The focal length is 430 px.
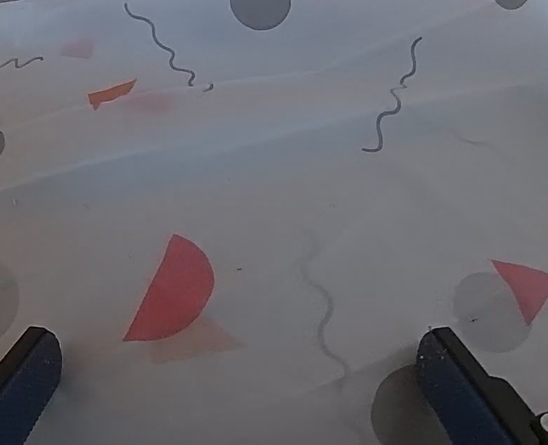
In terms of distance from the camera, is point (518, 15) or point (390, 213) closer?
point (390, 213)

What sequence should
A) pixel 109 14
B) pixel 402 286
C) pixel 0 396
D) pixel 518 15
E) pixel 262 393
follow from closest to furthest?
pixel 0 396
pixel 262 393
pixel 402 286
pixel 518 15
pixel 109 14

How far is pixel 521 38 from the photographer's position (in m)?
0.19

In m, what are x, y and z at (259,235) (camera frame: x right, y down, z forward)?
(-0.005, 0.004, 0.139)

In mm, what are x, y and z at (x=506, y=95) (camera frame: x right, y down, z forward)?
(123, -64, 196)

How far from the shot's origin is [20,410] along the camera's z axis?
0.08m

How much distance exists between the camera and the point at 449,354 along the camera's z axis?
0.311ft

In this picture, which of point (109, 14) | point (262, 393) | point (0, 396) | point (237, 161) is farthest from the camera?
point (109, 14)

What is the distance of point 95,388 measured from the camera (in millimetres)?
103

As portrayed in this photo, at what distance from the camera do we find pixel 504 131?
0.593 feet

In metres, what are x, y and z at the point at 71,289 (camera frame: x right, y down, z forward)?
(-0.062, 0.021, 0.122)

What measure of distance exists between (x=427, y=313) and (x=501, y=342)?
2.7 centimetres

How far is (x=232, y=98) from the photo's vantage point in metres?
0.18

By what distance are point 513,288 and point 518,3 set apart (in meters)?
0.16

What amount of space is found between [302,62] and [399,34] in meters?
0.05

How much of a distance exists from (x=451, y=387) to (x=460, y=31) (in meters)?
0.18

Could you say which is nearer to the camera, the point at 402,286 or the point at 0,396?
the point at 0,396

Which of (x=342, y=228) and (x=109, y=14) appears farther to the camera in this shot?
(x=109, y=14)

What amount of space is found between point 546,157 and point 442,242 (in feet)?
0.28

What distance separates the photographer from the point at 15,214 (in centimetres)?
13.8

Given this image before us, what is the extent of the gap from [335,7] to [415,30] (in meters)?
0.04

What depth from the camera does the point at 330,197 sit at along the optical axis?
152mm

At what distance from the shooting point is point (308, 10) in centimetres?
19.9
